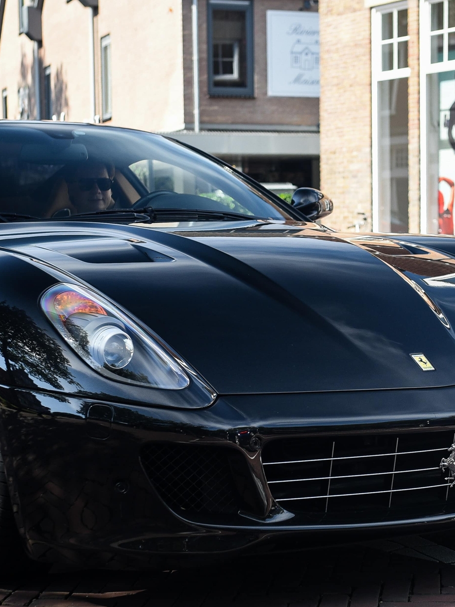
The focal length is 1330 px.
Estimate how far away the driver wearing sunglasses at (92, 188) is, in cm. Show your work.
Edge pixels: (89, 162), (89, 212)
Physical size: about 18.9 cm
Apparent size = 212 - 162 = 50 px
Depth = focal length * physical size / apparent size = 1330 * 18.9 / 50 = 502.7 cm
